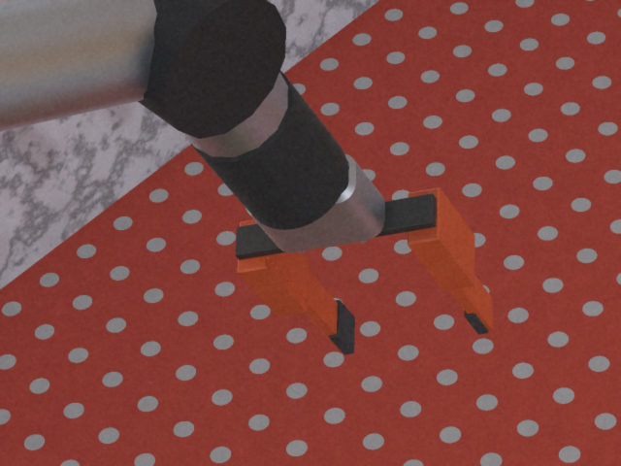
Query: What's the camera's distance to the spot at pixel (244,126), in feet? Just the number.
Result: 4.0
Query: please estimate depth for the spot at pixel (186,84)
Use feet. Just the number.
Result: 3.8
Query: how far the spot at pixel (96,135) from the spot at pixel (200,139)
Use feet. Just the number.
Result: 2.1
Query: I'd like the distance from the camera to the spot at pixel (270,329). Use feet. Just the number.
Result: 5.9
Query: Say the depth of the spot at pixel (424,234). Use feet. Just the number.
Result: 4.3
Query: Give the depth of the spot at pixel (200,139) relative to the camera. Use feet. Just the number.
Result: 4.0
